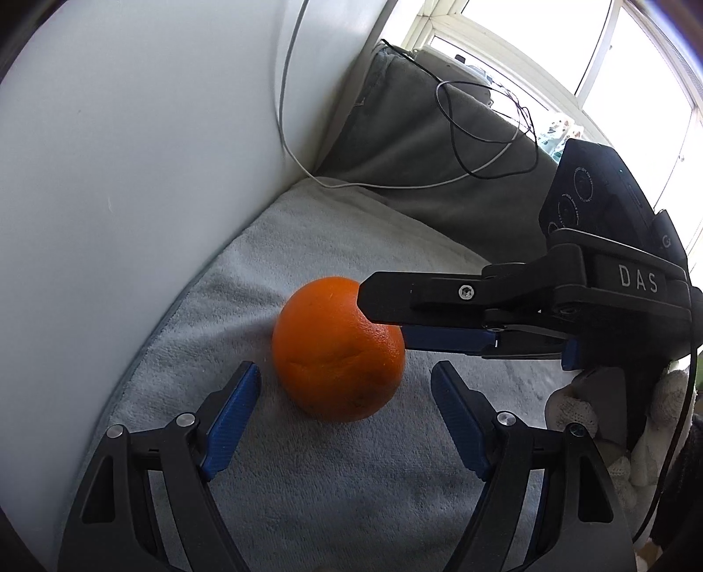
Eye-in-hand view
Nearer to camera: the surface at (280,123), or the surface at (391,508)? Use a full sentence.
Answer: The nearer to the camera, of the surface at (280,123) and the surface at (391,508), is the surface at (391,508).
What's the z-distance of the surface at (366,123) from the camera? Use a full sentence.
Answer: From the viewpoint of this photo, the surface at (366,123) is 29.6 cm away.
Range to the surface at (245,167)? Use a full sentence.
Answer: From the viewpoint of this photo, the surface at (245,167) is 16.2 cm away.
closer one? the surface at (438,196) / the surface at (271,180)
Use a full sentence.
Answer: In the depth comparison of the surface at (438,196) and the surface at (271,180), the closer one is the surface at (271,180).
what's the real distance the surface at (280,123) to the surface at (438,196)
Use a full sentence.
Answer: The distance from the surface at (280,123) to the surface at (438,196) is 25.5 cm.
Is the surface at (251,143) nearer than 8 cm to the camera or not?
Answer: No.
